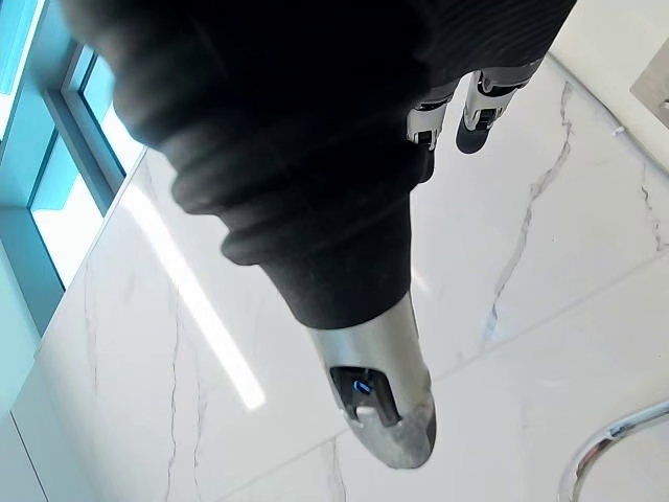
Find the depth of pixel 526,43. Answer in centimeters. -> Approximately 8.0 cm.
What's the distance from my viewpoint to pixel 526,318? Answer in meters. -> Somewhere near 0.374 m.
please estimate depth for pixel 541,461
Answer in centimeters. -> 36.8 cm or so.
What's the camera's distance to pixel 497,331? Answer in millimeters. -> 389 mm.
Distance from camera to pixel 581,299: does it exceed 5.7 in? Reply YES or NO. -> YES
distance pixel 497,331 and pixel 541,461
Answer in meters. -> That's roughly 0.156 m.
